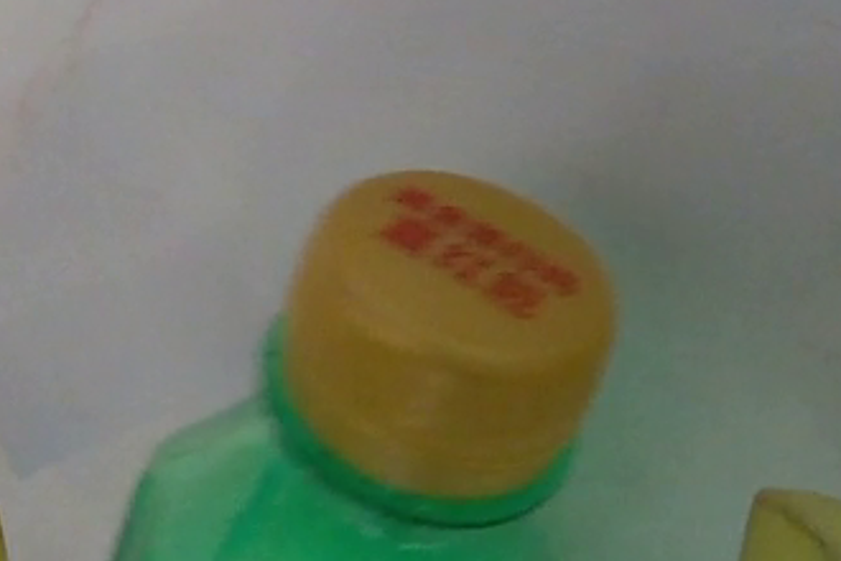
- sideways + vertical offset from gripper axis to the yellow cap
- 0.005 m right / 0.024 m up
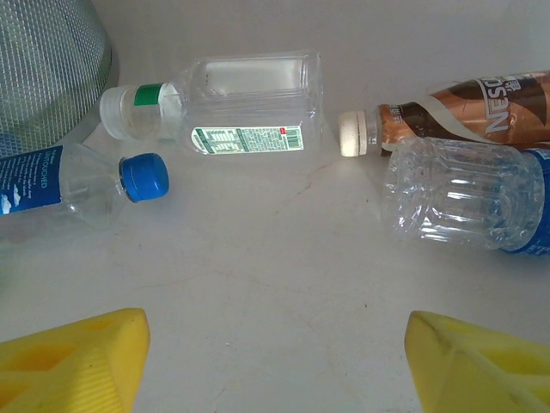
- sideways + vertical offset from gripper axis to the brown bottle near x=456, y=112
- 0.113 m right / 0.030 m up
